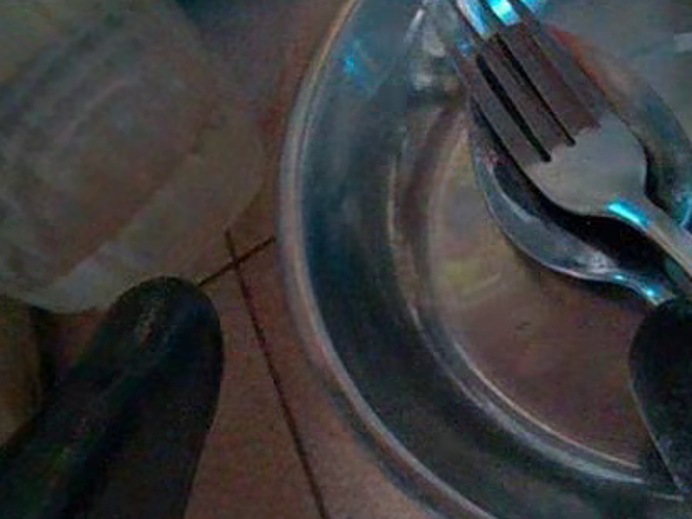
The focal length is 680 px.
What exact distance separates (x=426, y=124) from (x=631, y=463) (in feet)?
0.29

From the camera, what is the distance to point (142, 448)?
0.235 feet

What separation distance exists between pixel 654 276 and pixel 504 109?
47 millimetres

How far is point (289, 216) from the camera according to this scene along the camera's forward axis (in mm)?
142

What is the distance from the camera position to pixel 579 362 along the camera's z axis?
135 millimetres

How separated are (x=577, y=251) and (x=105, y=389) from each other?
9.6cm

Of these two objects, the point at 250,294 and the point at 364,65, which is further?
the point at 250,294

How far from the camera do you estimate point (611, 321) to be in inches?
5.29

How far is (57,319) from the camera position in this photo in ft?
0.63

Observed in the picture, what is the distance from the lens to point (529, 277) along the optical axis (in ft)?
0.47

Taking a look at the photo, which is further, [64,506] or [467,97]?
[467,97]

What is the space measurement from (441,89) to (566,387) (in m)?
0.07

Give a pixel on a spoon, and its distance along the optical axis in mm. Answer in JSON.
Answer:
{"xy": [549, 224], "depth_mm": 135}

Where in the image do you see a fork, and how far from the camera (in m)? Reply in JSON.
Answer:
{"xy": [562, 149], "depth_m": 0.135}

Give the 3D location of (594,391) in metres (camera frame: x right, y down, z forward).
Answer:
(0.050, 0.027, 0.131)

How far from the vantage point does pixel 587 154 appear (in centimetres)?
13.3

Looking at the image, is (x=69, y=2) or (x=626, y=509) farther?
(x=69, y=2)

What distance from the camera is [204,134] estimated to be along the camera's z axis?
18.9 cm

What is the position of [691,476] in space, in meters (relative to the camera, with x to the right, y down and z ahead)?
(0.045, 0.028, 0.084)
